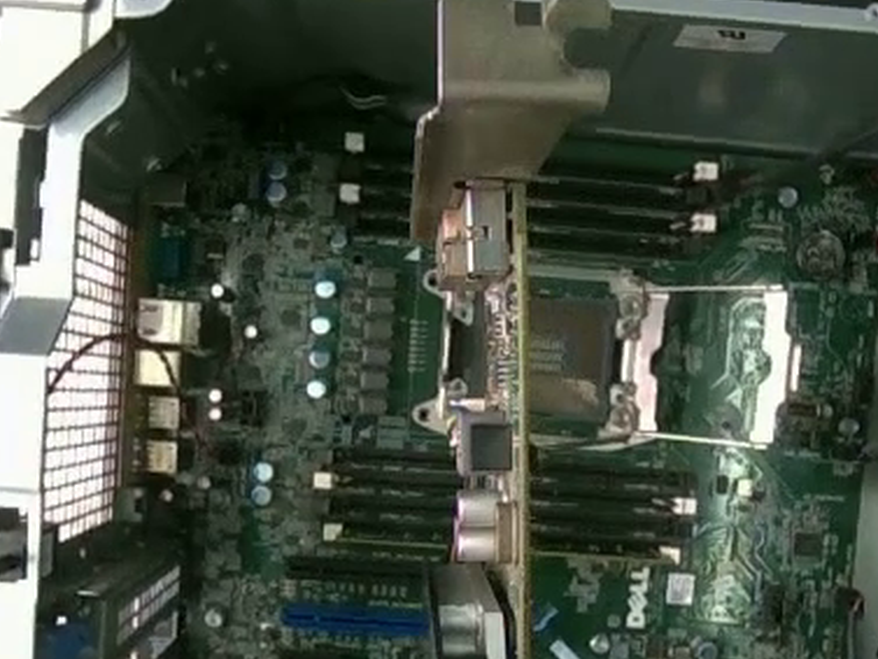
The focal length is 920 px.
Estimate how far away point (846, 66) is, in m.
0.278
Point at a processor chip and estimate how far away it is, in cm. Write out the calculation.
Pixel: (571, 343)
Edges: (568, 419), (574, 298)
Apparent size = sqrt((574 - 568)^2 + (419 - 298)^2) = 121 px
Real size ≈ 5.0 cm
Distance = focal length * real size / apparent size = 920 * 5.0 / 121 = 38.0 cm
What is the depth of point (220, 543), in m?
0.387
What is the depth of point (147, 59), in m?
0.263
